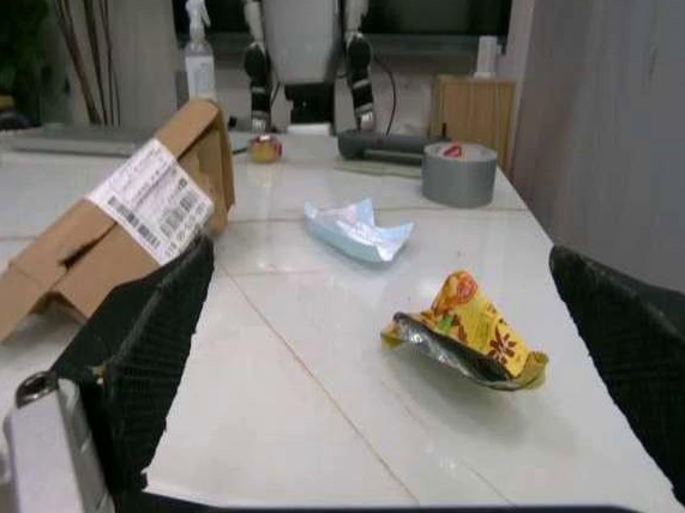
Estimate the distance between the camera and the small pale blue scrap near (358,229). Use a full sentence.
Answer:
The distance from the camera to the small pale blue scrap near (358,229) is 42.2cm.
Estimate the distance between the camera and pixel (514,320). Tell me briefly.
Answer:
The distance from the camera to pixel (514,320) is 31.6cm.
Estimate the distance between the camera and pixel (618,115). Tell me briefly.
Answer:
The distance from the camera to pixel (618,115) is 113.5cm.
